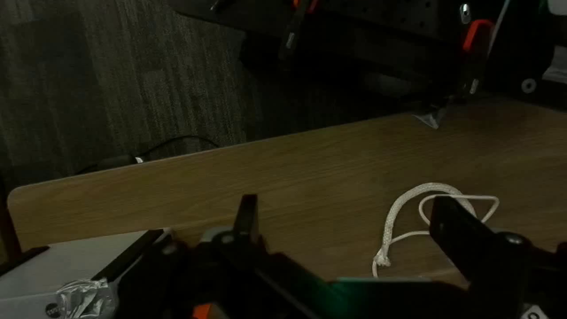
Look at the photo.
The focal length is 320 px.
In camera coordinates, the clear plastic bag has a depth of 35.0 cm.
